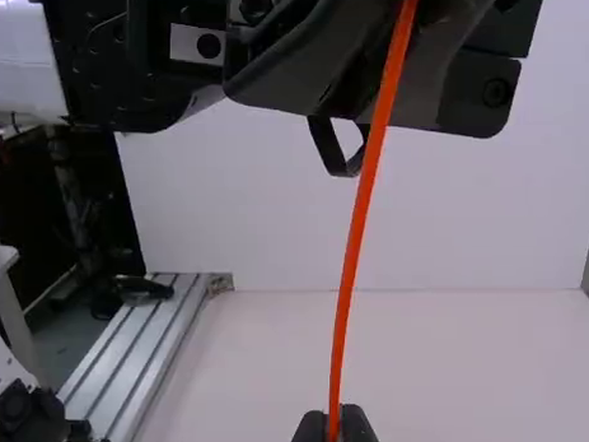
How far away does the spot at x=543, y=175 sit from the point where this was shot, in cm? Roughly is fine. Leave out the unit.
77
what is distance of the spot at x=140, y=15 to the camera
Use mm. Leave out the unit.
125
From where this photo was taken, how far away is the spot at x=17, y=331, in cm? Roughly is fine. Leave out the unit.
116
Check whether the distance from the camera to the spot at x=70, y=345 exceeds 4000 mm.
No.
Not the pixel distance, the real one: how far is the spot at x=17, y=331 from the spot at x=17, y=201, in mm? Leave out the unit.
965
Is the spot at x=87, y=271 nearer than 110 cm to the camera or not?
No.
